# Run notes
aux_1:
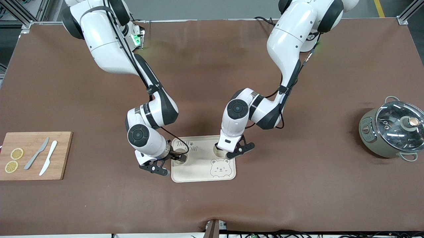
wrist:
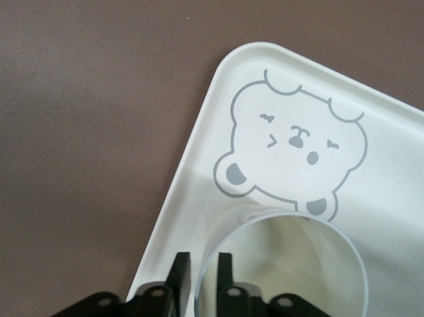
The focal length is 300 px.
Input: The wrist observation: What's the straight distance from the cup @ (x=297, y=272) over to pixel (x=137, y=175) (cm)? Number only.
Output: 12.3
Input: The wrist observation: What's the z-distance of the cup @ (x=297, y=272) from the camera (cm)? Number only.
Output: 19.1
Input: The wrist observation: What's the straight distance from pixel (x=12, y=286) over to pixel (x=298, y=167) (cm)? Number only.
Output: 20.8
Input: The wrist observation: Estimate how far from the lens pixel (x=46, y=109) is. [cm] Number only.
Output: 20.1
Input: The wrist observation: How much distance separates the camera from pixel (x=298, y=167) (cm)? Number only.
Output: 20.8
